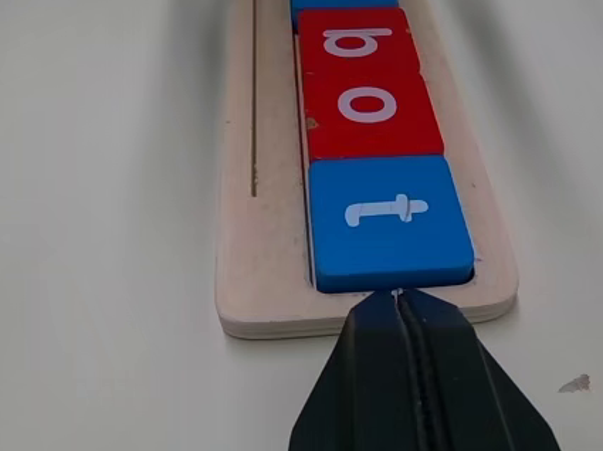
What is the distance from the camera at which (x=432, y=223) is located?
0.387 feet

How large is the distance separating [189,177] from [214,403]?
6.0 cm

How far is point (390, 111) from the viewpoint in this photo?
14.2 cm

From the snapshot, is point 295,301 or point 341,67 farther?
point 341,67

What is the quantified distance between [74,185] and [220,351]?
65mm

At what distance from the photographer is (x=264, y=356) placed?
114mm

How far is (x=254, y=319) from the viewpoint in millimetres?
114

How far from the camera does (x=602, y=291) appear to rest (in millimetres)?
119

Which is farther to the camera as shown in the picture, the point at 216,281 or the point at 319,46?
the point at 319,46

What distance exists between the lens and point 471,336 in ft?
0.236

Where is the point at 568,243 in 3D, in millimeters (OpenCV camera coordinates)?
(63, 4, 127)

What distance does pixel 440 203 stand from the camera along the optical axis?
12.2 centimetres

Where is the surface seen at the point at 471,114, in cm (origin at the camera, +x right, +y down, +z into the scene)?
(4.9, -3.2, 15.9)

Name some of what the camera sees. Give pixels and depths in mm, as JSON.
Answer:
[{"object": "wooden tray", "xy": [251, 291], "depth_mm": 118}]

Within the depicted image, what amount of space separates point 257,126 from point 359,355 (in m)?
0.094

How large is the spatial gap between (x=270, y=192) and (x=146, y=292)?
0.119 ft

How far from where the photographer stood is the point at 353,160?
13.1cm
